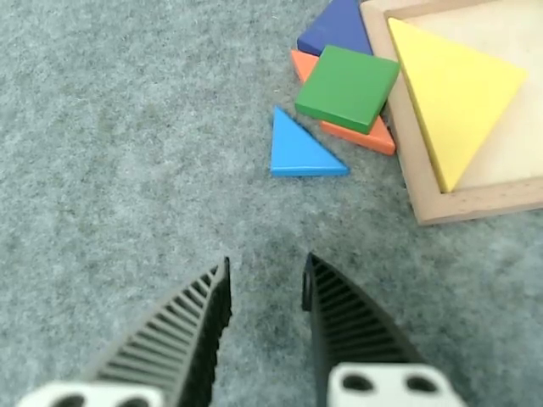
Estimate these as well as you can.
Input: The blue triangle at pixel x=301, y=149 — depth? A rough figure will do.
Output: 16 centimetres.
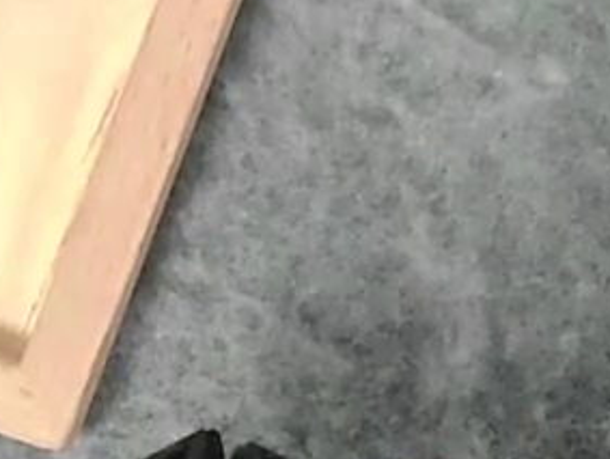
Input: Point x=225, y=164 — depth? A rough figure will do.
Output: 14 centimetres.
